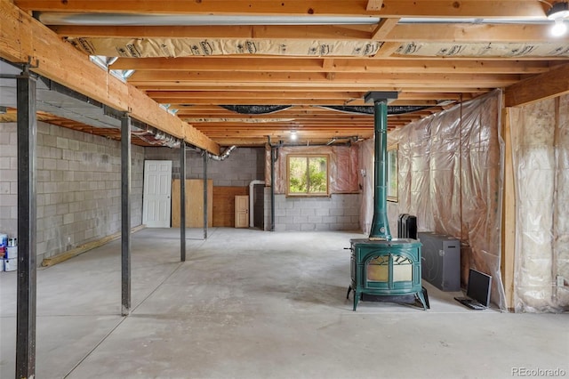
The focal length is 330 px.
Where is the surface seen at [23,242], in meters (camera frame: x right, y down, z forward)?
(-1.50, 0.30, 1.92)

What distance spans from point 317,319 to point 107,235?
592cm

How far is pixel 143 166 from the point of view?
920 centimetres

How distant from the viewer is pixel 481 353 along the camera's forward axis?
255 centimetres

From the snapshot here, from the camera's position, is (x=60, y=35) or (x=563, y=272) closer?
(x=60, y=35)

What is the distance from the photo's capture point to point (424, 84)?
3.27 meters

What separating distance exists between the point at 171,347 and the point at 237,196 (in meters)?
6.66

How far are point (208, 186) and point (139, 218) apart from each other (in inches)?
79.0

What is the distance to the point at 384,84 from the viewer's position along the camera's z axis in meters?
3.25

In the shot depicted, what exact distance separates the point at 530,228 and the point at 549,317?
0.87 meters

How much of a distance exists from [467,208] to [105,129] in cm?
616

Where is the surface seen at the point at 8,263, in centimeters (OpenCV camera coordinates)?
(-398, 107, 480)

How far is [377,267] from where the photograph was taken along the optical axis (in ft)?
11.2

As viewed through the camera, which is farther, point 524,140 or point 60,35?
point 524,140

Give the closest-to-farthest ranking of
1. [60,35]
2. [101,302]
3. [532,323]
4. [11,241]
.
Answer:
[60,35]
[532,323]
[101,302]
[11,241]

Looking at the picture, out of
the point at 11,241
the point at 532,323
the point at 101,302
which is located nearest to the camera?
the point at 532,323

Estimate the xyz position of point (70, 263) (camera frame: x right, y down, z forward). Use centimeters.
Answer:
(-338, 118, 527)

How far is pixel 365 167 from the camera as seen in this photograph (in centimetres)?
817

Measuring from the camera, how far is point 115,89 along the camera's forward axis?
9.69 ft

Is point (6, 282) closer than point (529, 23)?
No

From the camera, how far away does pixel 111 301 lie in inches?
145

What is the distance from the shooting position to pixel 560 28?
6.24ft

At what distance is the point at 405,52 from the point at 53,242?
19.5 feet
